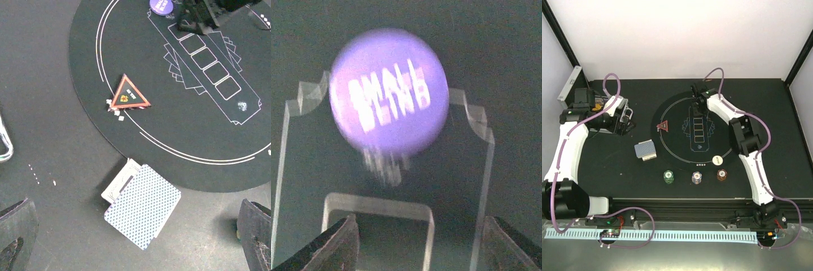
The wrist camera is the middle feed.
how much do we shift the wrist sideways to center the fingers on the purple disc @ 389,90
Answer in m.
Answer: For the purple disc @ 389,90: 0.013 m left.
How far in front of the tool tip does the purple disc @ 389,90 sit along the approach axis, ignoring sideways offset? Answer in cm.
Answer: 2.2 cm from the fingertips.
